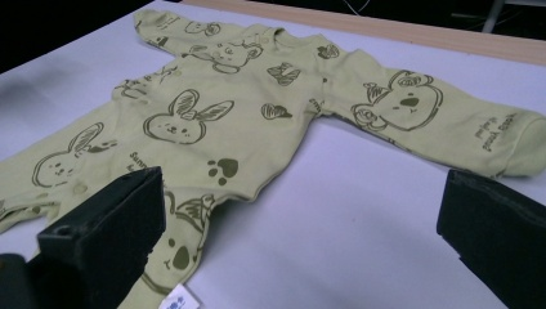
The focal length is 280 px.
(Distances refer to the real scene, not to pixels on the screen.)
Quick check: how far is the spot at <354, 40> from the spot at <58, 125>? 37.8 cm
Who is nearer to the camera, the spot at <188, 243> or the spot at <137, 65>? The spot at <188, 243>
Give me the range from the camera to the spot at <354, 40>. 35.3 cm
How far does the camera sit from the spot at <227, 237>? 20.0 cm
